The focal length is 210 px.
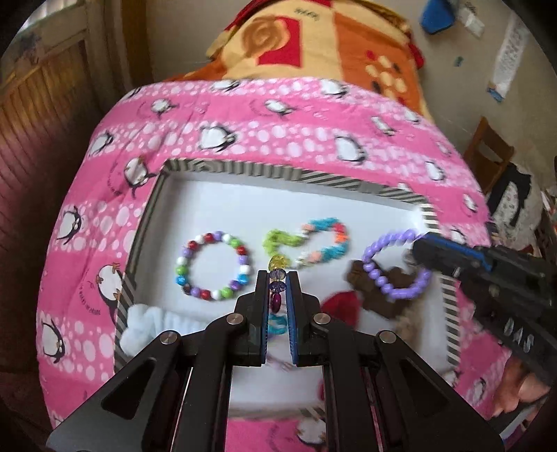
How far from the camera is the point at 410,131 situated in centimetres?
33.7

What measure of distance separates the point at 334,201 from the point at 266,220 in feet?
0.285

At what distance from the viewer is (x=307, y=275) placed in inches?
7.86

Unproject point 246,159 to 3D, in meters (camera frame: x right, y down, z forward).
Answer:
(-0.036, -0.084, 0.257)

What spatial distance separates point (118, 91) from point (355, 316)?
0.705m

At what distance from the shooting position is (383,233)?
0.778 ft

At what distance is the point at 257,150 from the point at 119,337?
25.5cm

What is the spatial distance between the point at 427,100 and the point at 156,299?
3.167 ft

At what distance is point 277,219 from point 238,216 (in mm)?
40

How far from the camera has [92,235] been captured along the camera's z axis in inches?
6.82

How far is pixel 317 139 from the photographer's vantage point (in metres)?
0.284

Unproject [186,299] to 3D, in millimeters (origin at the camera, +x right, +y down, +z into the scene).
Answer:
(-79, 63, 171)

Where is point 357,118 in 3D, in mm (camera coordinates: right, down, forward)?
(139, -186, 313)

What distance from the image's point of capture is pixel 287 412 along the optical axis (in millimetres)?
134

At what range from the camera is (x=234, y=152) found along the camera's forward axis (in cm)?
25.7

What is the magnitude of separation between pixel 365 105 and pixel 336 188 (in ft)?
0.729

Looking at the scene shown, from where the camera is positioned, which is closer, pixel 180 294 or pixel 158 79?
pixel 180 294

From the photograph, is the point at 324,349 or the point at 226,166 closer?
the point at 324,349

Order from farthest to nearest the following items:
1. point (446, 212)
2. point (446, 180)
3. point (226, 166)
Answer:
point (446, 180) > point (446, 212) > point (226, 166)

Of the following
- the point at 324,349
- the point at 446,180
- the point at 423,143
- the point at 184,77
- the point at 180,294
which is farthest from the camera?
the point at 184,77

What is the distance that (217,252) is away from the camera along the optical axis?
0.197 m

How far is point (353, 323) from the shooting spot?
173 mm

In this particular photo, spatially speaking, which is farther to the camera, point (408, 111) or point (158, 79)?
point (158, 79)
